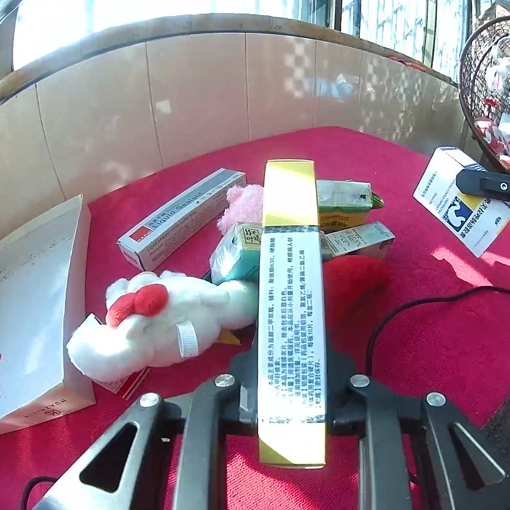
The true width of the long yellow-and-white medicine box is two centimetres.
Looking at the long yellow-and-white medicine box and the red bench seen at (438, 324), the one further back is the red bench.
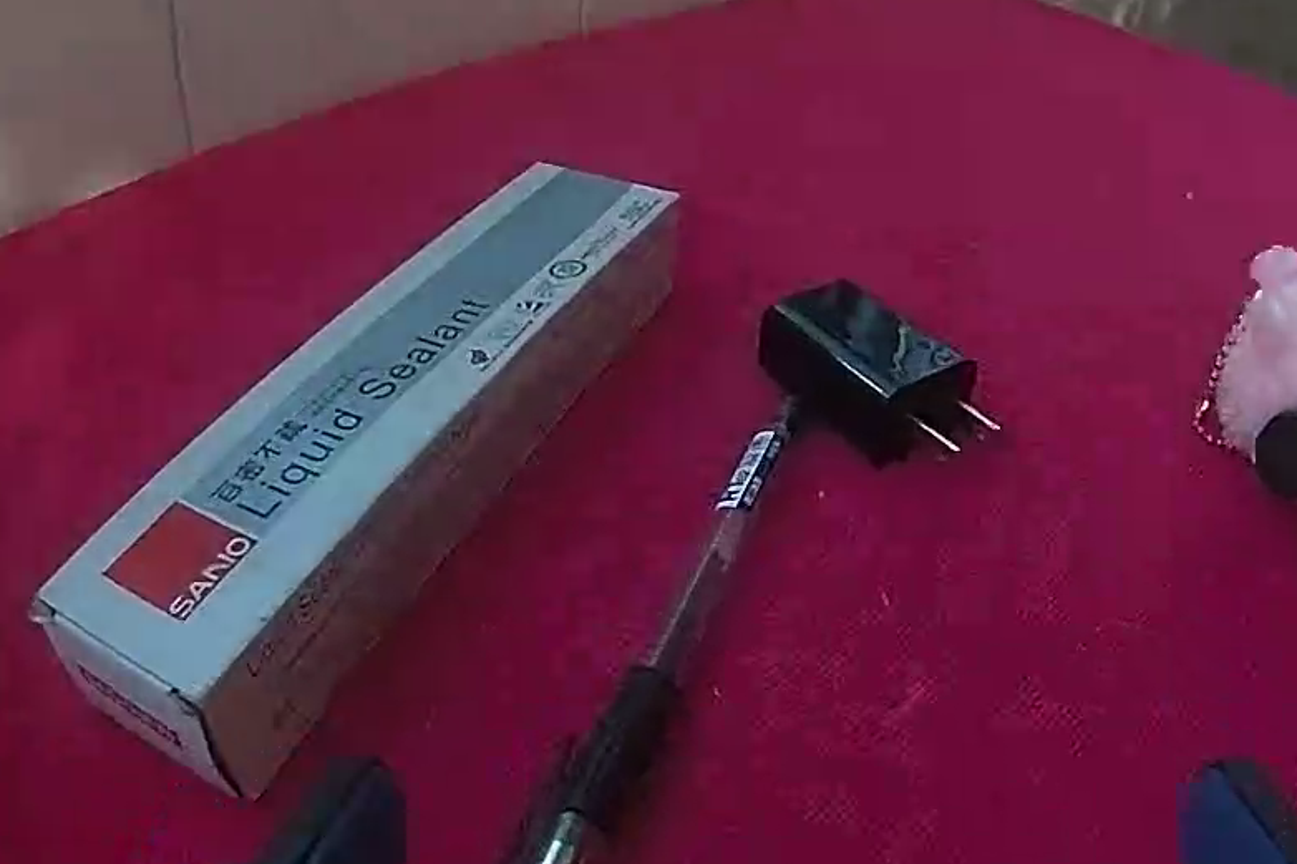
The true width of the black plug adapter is three centimetres.
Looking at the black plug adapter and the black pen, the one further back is the black plug adapter.
